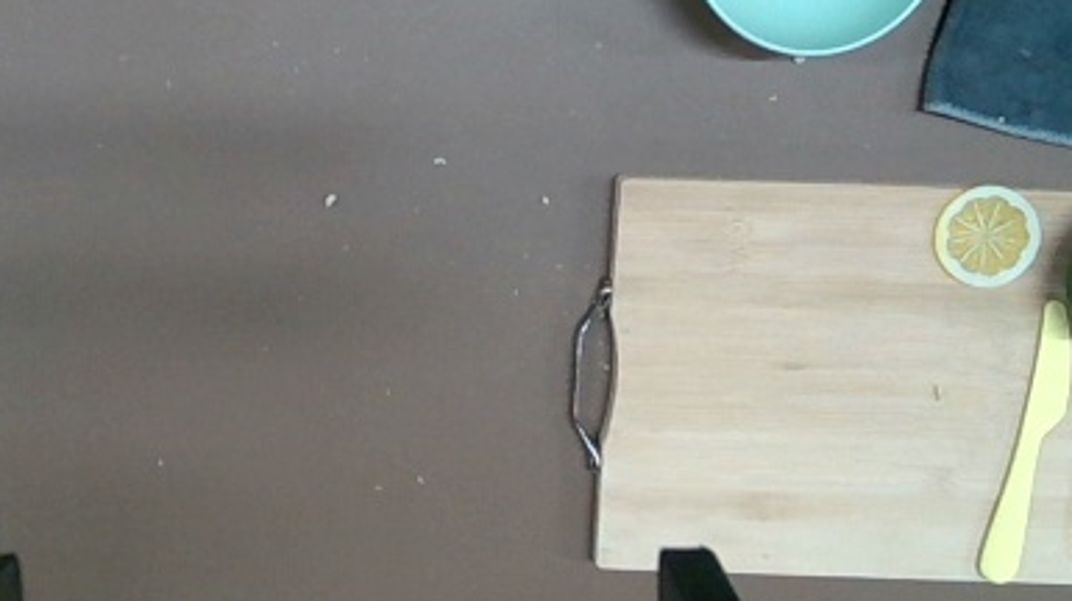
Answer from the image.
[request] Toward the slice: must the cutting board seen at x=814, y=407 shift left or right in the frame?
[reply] right
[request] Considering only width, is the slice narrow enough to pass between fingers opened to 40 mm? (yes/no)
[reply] No
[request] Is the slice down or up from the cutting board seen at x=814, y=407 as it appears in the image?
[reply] up
